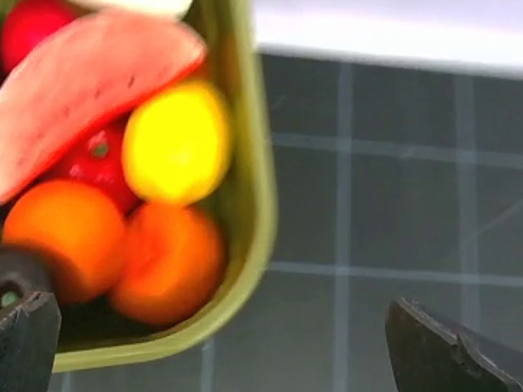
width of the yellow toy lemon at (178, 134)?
My estimate is 62 millimetres.
